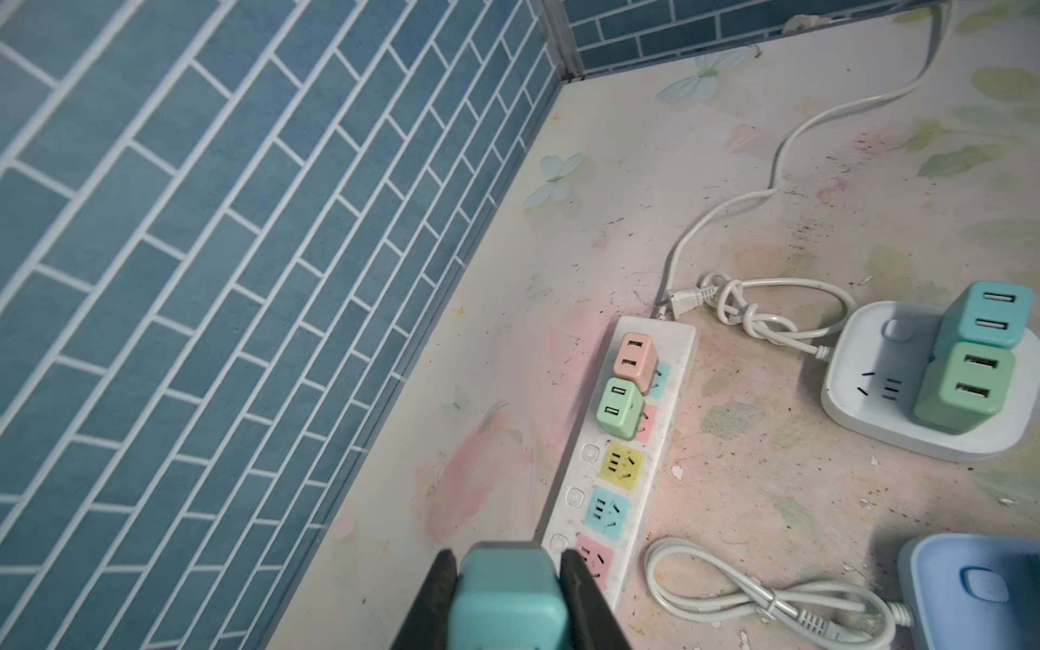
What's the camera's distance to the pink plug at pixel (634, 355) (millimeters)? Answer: 327
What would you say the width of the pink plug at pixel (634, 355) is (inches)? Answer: 1.5
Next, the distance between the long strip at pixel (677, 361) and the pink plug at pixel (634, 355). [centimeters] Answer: 5.5
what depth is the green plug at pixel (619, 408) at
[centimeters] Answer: 31.6
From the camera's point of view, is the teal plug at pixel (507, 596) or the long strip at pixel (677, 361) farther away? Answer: long strip
